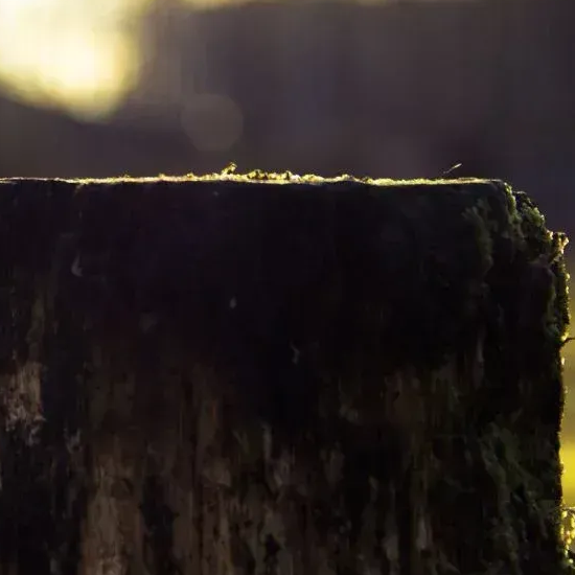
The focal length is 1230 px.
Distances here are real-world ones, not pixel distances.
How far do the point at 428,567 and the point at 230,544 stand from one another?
469 millimetres

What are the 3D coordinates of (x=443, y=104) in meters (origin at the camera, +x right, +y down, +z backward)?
(5.03, -5.92, -39.96)

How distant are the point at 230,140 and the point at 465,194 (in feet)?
133

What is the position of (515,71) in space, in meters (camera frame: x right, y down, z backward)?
(7.16, -6.79, -39.00)

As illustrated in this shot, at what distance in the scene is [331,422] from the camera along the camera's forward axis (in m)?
2.80

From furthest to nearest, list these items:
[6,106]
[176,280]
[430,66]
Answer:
1. [430,66]
2. [6,106]
3. [176,280]

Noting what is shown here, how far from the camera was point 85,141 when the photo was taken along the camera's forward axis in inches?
1176

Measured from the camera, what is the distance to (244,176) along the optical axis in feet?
9.88

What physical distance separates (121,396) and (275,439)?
0.36m

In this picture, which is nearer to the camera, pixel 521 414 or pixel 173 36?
pixel 521 414

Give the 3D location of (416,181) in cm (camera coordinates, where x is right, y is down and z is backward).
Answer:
(31, -26, -299)

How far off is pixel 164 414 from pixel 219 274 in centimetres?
34

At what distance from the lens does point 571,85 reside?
127ft

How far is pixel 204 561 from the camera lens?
110 inches

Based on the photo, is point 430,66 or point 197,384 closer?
point 197,384

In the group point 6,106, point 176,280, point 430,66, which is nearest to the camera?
point 176,280

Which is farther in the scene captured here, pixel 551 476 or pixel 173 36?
pixel 173 36

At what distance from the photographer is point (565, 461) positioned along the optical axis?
376 inches

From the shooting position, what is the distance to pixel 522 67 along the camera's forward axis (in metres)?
39.2

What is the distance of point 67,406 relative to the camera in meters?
2.86

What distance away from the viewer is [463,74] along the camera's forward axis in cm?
3984

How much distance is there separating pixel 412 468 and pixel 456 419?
0.54 feet

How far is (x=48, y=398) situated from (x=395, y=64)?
3933 cm
